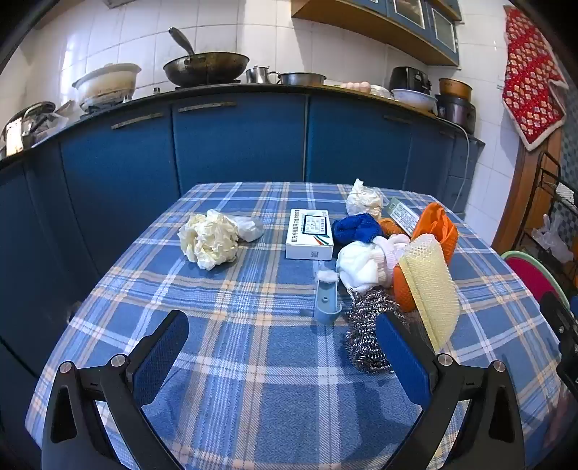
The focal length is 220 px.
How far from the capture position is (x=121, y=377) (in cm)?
5.1

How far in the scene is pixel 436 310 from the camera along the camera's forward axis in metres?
0.13

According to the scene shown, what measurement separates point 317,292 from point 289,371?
0.244 feet

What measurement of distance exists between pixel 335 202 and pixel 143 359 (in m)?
0.37

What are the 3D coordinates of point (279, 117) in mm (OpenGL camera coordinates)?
(-15, 368, -560)

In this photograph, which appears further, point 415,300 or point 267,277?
point 267,277

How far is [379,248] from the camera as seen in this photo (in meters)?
0.19

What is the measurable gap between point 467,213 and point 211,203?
62.71 inches

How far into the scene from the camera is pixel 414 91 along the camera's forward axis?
2.129 feet

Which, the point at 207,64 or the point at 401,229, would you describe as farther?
the point at 207,64

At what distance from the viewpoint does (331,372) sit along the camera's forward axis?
13.1 cm

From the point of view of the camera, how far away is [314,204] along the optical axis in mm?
374

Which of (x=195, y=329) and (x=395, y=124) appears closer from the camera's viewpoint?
(x=195, y=329)

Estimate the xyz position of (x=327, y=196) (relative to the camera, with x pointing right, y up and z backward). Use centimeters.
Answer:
(8.1, 9.4, -40.8)

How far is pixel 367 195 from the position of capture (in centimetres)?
27.9

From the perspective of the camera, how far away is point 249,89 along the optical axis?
1.602 ft

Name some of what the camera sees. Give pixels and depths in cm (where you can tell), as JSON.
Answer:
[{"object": "steel scourer", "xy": [365, 332], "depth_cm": 12.6}, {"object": "orange bag", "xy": [437, 224], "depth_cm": 16.4}, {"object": "white box", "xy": [309, 234], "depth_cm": 24.8}, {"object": "wok", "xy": [205, 67], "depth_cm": 53.5}, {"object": "blue cloth", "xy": [354, 227], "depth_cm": 21.9}, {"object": "yellow mesh sponge", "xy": [429, 285]}]

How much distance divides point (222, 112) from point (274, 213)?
1.248 feet
